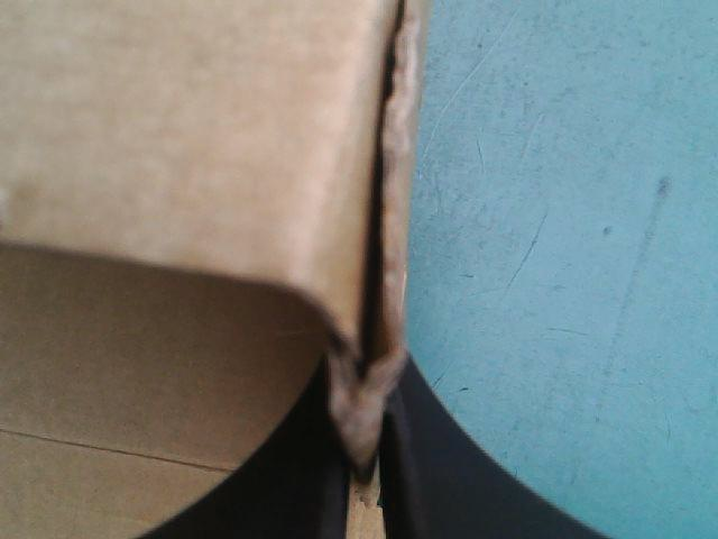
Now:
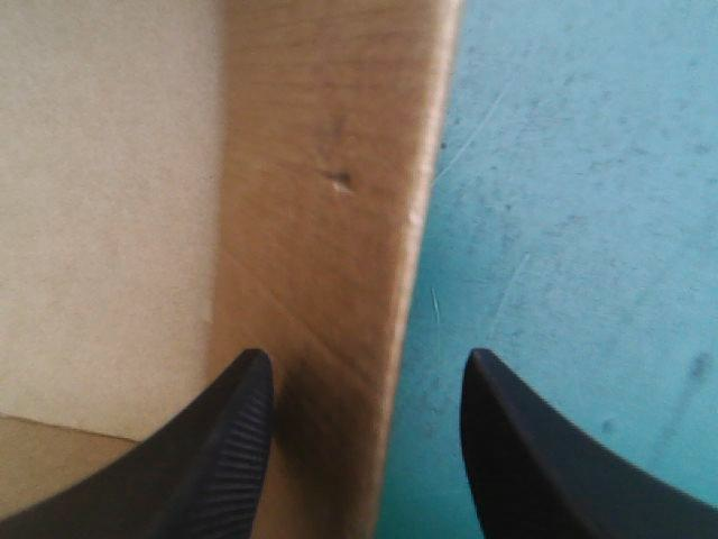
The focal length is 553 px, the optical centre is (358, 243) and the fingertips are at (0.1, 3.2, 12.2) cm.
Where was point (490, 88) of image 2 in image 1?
[508, 9]
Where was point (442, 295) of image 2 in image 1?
[485, 145]
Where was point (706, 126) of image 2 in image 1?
[645, 30]
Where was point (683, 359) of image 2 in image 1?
[651, 182]
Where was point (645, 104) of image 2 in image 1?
[606, 17]
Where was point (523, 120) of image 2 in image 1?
[530, 28]
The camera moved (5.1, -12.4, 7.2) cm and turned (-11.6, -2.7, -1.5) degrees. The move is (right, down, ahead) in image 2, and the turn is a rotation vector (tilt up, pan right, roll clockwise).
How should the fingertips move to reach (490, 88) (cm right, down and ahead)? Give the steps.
In image 1: (508, 9)
Lens distortion: small
Corrected for the turn = (508, 9) rotated by (11.6, 2.7, 1.5) degrees = (565, -138)
Parallax in y = -138 - 88 = -226 px
Pixels from centre = -138 - 243 = -381 px
Depth = (focal length * move down - pixels from centre * move ahead) / parallax = (553 * (-12.4) - (-381) * 7.2) / (-226) = (-6857.2 - (-2743.2)) / (-226) = -4114 / (-226) = 18.2 cm
Right of the camera = (x - centre x) * depth / focal length = (490 - 358) * 18.2 / 553 = 4.3 cm
Down from the camera = (y - centre y) * depth / focal length = (88 - 243) * 18.2 / 553 = -5.1 cm
From the fingertips = (right, down, depth) - fingertips = (4.3, -5.1, 18.2) - (0.1, 3.2, 12.2) = (4.2, -8.3, 6.0) cm
Would closing now pinch that exact spot? no
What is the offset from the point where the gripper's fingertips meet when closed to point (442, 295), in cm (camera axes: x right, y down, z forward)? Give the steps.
In image 1: (485, 145)
Lens distortion: small
Corrected for the turn = (485, 145) rotated by (11.6, 2.7, 1.5) degrees = (526, 25)
Parallax in y = 25 - 295 = -270 px
Pixels from centre = 25 - 243 = -218 px
Depth = (focal length * move down - pixels from centre * move ahead) / parallax = (553 * (-12.4) - (-218) * 7.2) / (-270) = (-6857.2 - (-1569.6)) / (-270) = -5287.6 / (-270) = 19.6 cm
Right of the camera = (x - centre x) * depth / focal length = (442 - 358) * 19.6 / 553 = 3.0 cm
Down from the camera = (y - centre y) * depth / focal length = (295 - 243) * 19.6 / 553 = 1.8 cm
From the fingertips = (right, down, depth) - fingertips = (3.0, 1.8, 19.6) - (0.1, 3.2, 12.2) = (2.9, -1.4, 7.4) cm
Would closing now pinch that exact spot? no
